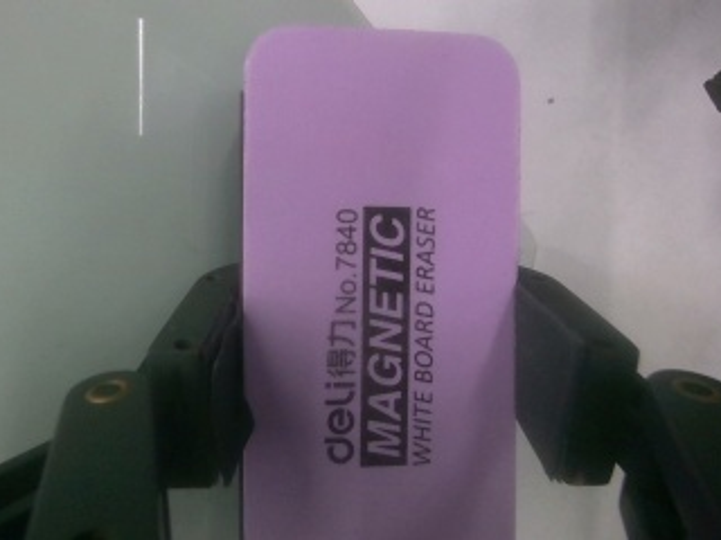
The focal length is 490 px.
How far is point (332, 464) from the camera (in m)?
0.09
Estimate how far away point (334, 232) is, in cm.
8.5
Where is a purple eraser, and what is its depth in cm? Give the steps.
Location: (381, 109)
Edges: (243, 283), (511, 286)
Apparent span = sqrt((511 - 243)^2 + (286 - 283)^2) = 268 px
Actual span ≈ 4.8 cm
Depth = focal length * actual span / apparent span = 490 * 4.8 / 268 = 8.8 cm
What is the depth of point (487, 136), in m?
0.09
